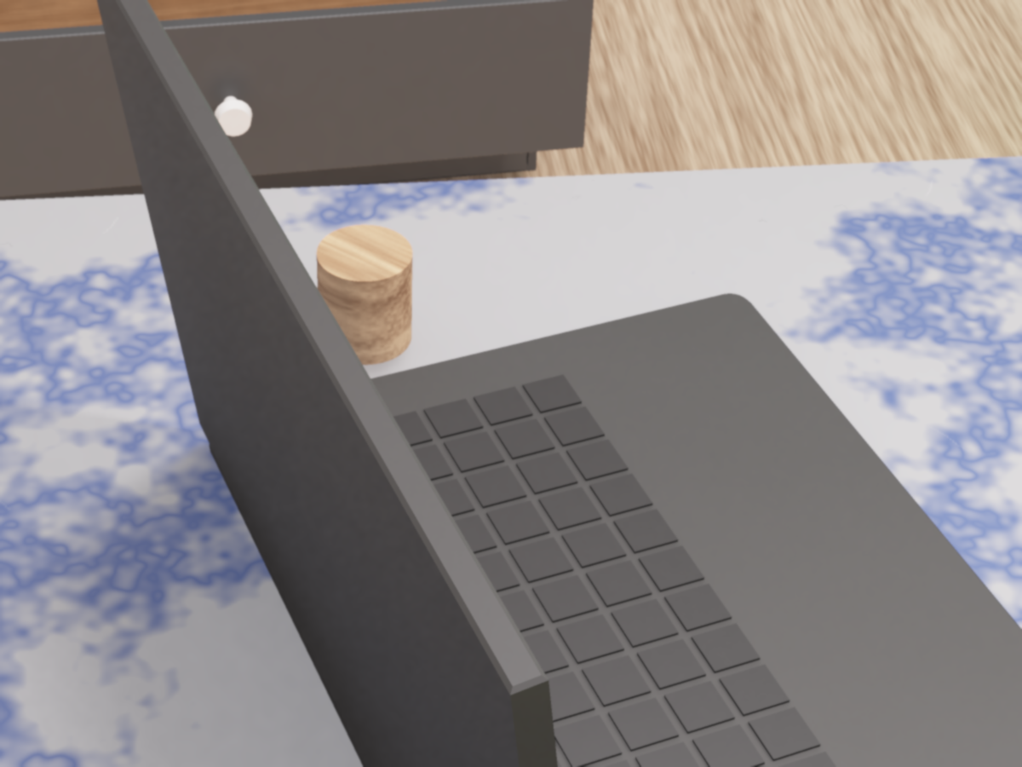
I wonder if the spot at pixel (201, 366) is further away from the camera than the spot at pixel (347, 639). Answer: Yes.
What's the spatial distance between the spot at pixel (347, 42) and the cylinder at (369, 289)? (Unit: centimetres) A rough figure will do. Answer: About 88 cm.
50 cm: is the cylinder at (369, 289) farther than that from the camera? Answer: Yes.
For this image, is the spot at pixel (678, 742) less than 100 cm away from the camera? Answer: Yes.
